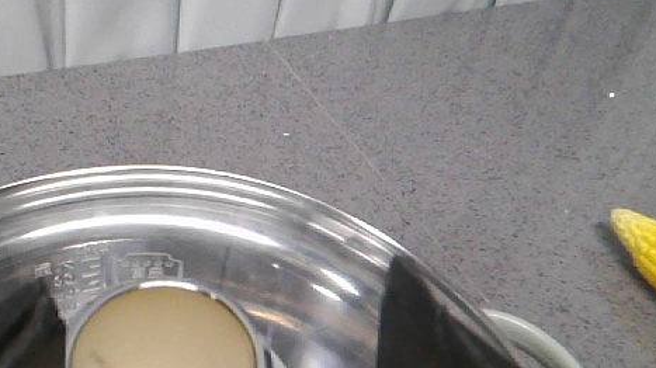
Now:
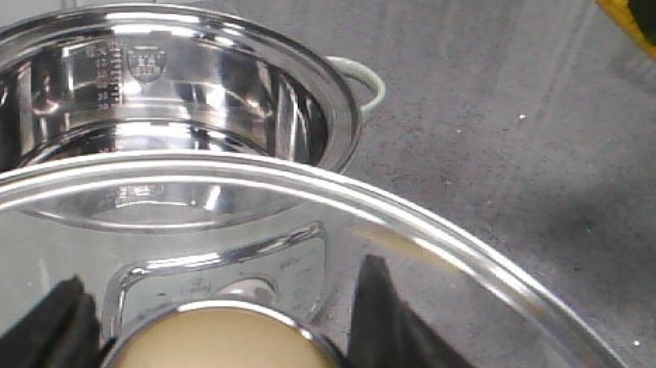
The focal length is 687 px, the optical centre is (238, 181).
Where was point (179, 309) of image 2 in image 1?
on the gripper
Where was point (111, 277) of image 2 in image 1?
out of view
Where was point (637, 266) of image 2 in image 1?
out of view
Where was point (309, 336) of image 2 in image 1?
on the gripper
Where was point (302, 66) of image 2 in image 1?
hidden
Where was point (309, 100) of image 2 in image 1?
out of view
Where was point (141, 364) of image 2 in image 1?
moved
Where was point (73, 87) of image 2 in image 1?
hidden
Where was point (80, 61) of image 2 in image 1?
hidden
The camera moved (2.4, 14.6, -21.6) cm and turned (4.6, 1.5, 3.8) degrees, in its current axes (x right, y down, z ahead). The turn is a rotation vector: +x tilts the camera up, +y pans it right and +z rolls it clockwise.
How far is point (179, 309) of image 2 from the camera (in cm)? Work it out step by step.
In image 1: it moves with the camera, so can't triangulate
Depth by eye ≈ 11.0 cm
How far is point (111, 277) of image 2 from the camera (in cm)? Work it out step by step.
In image 1: out of view, so can't triangulate
Depth by eye ≈ 29.6 cm
